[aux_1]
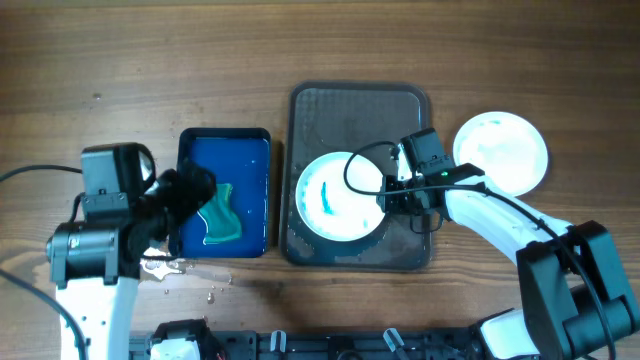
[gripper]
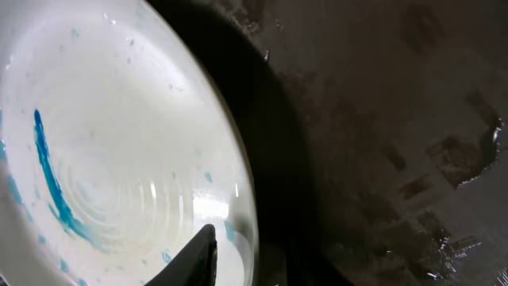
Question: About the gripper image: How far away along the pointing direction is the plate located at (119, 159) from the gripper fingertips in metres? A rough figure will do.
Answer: ~0.03m.

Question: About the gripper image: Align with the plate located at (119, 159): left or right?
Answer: Left.

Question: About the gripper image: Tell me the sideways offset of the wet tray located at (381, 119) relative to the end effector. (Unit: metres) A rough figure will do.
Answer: 0.04m right.

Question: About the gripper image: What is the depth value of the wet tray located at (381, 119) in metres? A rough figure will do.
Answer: ~0.08m.

